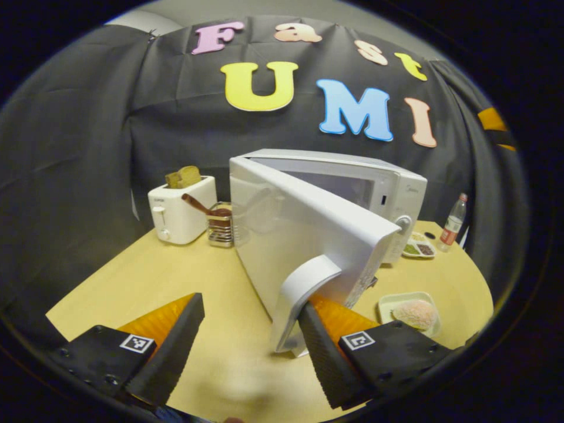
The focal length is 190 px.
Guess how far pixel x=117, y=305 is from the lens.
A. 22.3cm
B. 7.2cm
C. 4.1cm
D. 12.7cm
A
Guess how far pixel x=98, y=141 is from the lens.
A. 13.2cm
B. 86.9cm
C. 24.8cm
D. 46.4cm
D
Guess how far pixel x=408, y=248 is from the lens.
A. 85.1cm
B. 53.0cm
B
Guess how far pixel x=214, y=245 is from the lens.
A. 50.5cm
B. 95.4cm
A
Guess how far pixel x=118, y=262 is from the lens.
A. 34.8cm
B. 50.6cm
A
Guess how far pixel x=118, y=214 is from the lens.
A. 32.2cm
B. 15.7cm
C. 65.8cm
C
